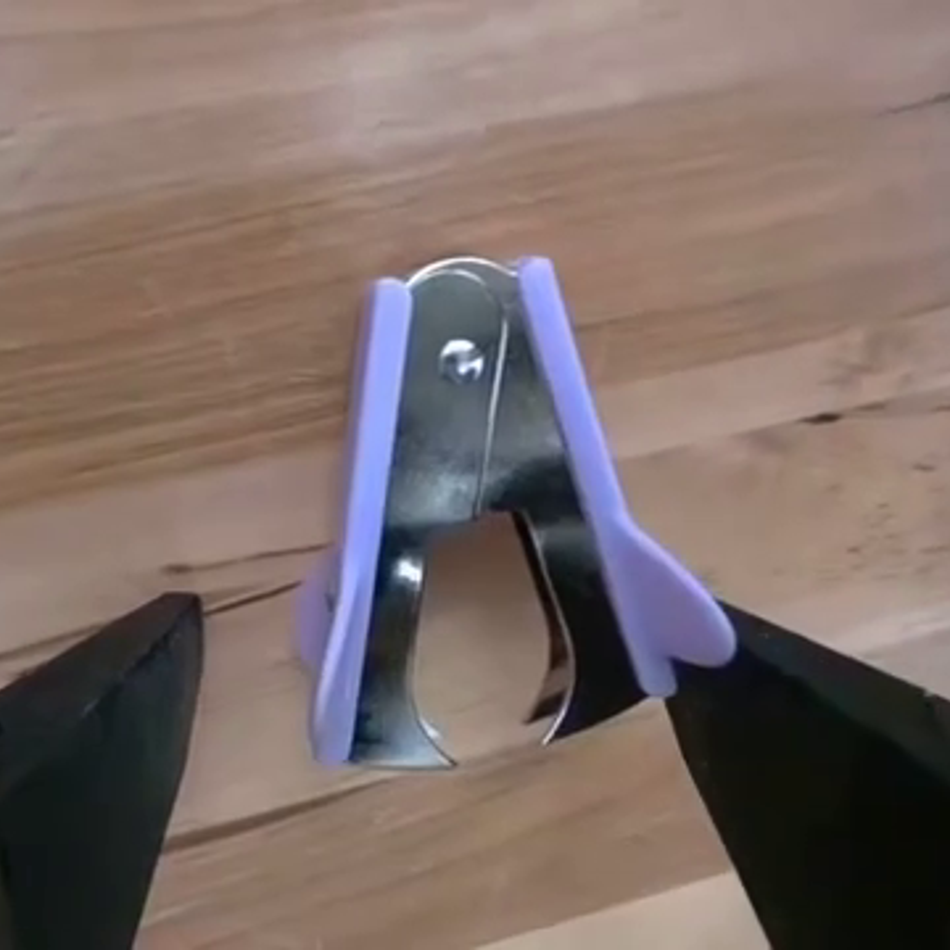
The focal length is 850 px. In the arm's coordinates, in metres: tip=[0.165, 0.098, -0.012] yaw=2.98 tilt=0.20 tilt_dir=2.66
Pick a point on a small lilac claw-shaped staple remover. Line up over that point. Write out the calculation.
Small lilac claw-shaped staple remover: at (476, 426)
Spot straight below the gripper: (443, 622)
Offset right in the image ~ 0.002 m
Offset up in the image ~ 0.027 m
Image right, in the arm's axes = (cos(yaw), sin(yaw)) = (cos(2.98), sin(2.98)) = (-0.987, 0.161)
Image up, in the arm's axes = (-sin(yaw), cos(yaw)) = (-0.161, -0.987)
Move = offset right * image right + offset up * image up = 0.002 * (-0.987, 0.161) + 0.027 * (-0.161, -0.987) = (-0.006, -0.026) m
New position = tip + move = (0.165, 0.098) + (-0.006, -0.026) = (0.159, 0.072) m
Distance to move = sqrt((-0.006)**2 + (-0.026)**2) = 0.027 m
Already lined up (within 0.02 m)? 0.027 >= 0.02, so no
